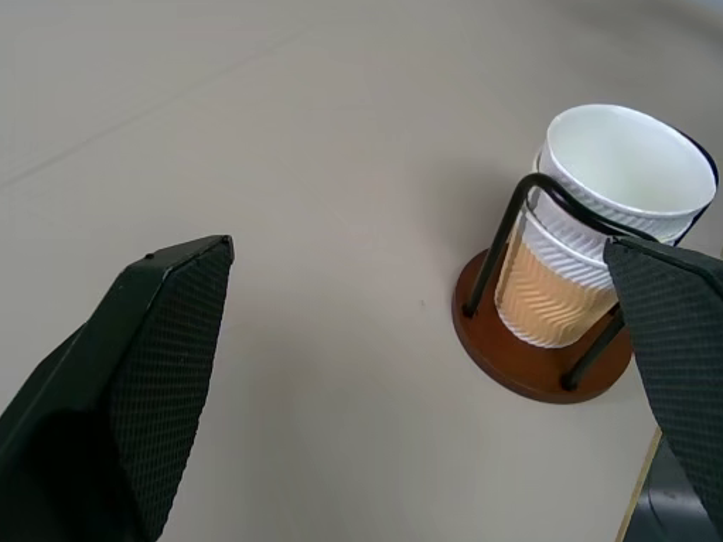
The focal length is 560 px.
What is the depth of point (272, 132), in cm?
43.1
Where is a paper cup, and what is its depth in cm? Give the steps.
Pixel: (553, 290)
Edge pixels: (505, 260), (594, 323)
Span in the image = sqrt((594 - 505)^2 + (323 - 260)^2) = 109 px
Actual span: about 5.5 cm
Distance = focal length * actual span / span in the image = 560 * 5.5 / 109 = 28.3 cm
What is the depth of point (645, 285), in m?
0.09
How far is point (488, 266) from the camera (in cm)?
29.1
